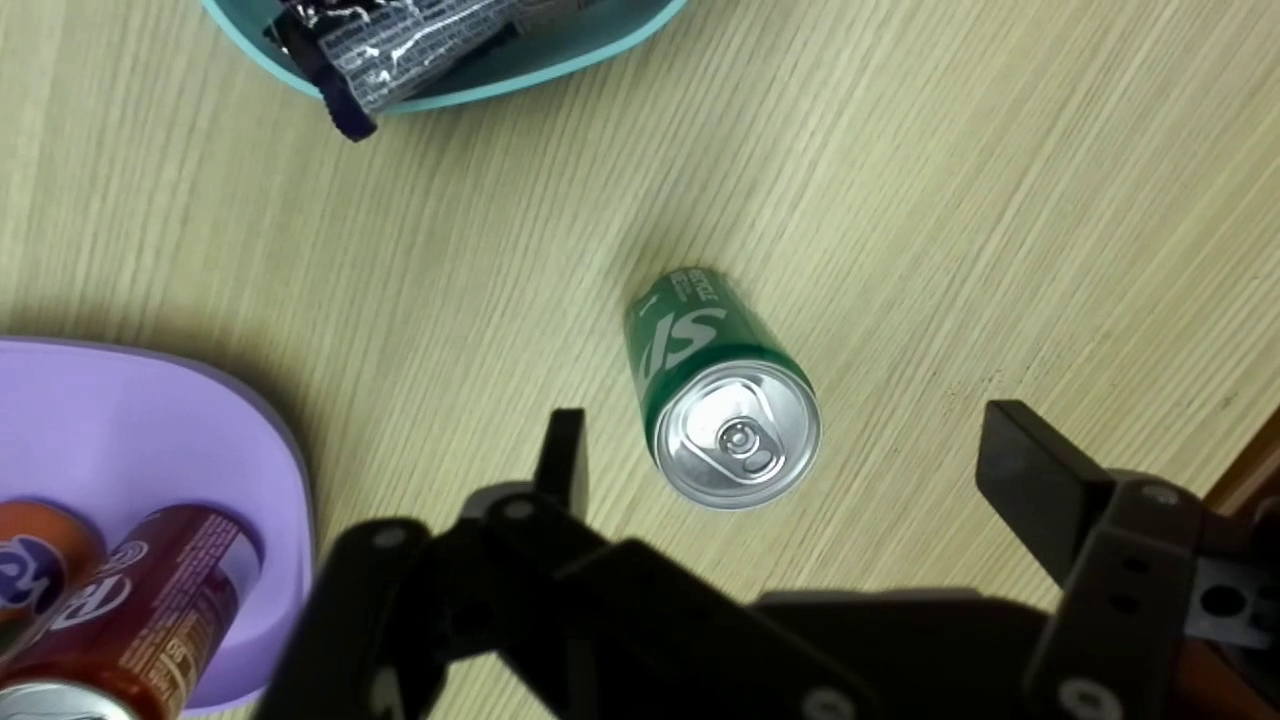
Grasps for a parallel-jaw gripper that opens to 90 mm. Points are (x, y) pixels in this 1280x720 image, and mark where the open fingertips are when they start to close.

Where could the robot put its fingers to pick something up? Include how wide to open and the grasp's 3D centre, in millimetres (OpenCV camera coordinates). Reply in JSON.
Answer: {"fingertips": [[617, 436], [822, 351]], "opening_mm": 77, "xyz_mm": [25, 15, 254]}

